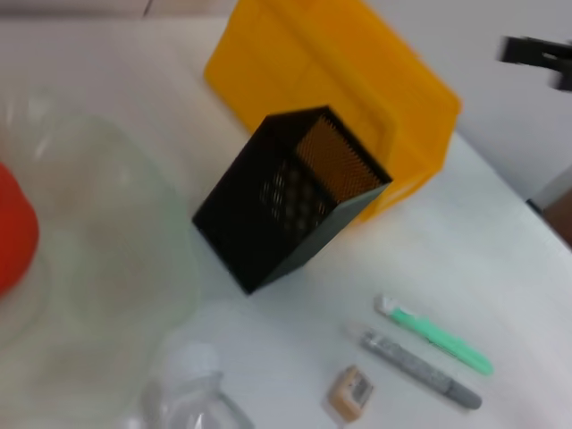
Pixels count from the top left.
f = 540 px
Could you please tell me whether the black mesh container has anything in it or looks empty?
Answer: It looks empty
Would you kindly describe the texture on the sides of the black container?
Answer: Its sides have a fine mesh texture with many tiny holes.
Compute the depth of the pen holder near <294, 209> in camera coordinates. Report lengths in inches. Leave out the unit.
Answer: 13.1
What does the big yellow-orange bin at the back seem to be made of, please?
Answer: Plastic
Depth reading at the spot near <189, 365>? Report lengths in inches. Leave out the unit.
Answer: 11.1
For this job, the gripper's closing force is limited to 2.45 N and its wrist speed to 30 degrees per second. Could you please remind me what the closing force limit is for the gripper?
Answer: The gripper's closing force is limited to 2.45 N.
